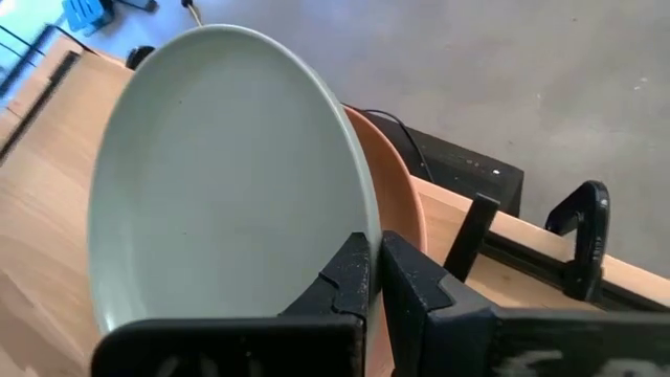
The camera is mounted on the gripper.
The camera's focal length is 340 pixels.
Question: Pick the farther one: the surface at <476, 47> or the surface at <295, 28>.
Answer: surface at <295, 28>

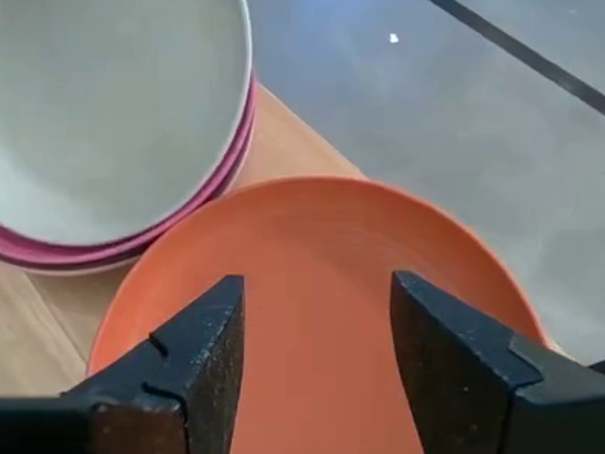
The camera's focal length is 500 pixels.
Question: Pick the farther one: the surface at <369, 38> or the plates at <80, 87>.
Answer: surface at <369, 38>

